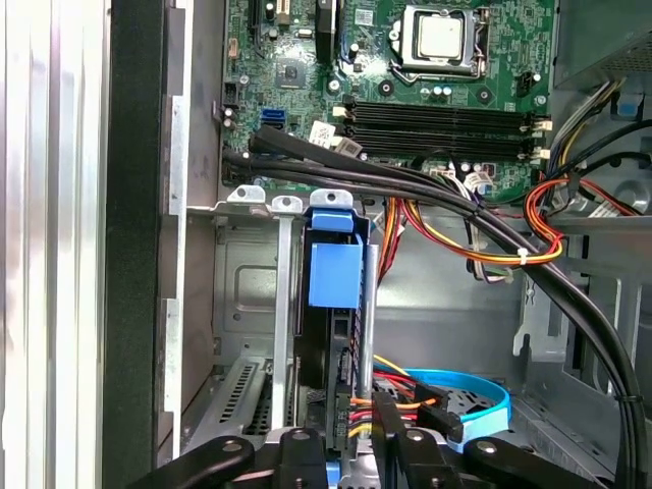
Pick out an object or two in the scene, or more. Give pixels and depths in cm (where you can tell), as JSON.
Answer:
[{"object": "disk", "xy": [333, 307], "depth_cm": 16.6}, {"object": "blue data cable", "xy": [495, 392]}, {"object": "metal drive cage", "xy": [256, 294], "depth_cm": 32.0}]

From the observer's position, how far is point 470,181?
29.6 centimetres

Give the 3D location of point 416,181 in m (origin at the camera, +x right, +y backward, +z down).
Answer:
(0.055, -0.246, -0.041)

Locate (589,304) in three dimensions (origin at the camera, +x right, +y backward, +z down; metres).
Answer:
(0.140, -0.213, 0.029)

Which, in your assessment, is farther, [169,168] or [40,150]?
[40,150]

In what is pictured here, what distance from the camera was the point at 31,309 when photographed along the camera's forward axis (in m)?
0.318

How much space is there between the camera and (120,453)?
14.9cm

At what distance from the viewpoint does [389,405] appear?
13.4 cm

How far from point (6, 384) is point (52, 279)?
93mm

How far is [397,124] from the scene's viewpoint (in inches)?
11.67

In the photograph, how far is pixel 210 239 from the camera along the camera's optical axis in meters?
0.299

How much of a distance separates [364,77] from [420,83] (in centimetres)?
4.3

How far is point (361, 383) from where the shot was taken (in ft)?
0.583

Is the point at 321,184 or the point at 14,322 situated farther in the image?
the point at 14,322

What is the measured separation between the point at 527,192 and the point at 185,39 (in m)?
0.264

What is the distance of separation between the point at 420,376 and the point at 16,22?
1.263 ft

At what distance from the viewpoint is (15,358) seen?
319 mm

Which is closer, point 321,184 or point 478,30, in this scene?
point 321,184
